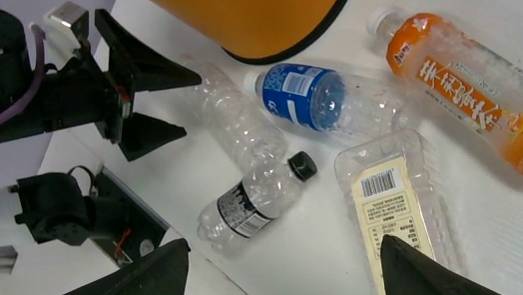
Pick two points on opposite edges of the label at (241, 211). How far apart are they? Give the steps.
Actual span ~ 5.4 cm
Edges: (226, 193), (257, 231)
Apparent span = sqrt((257 - 226)**2 + (231 - 193)**2) = 49 px
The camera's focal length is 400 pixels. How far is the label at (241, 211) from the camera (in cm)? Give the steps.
Distance = focal length * actual span / apparent span = 400 * 5.4 / 49 = 44.1 cm
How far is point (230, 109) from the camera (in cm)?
49.2
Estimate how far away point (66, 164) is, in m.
0.725
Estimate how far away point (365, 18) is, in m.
0.436
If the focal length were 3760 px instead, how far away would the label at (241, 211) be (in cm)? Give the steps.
Distance = focal length * actual span / apparent span = 3760 * 5.4 / 49 = 414.4 cm
